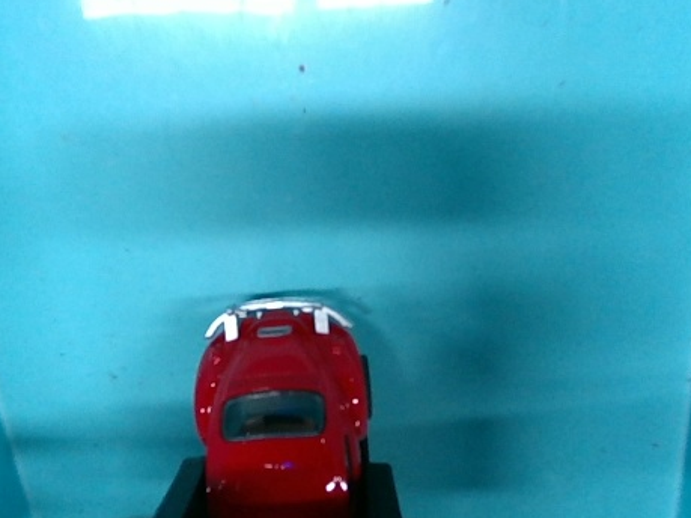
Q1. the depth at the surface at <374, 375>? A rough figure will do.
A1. Approx. 7 inches.

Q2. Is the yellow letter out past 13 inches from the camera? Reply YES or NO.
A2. Not found.

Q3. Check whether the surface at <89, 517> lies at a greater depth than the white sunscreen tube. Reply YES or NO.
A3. No white sunscreen tube in view.

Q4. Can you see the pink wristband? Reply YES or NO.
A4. NO.

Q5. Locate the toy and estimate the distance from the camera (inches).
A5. <282, 425>, 5 inches

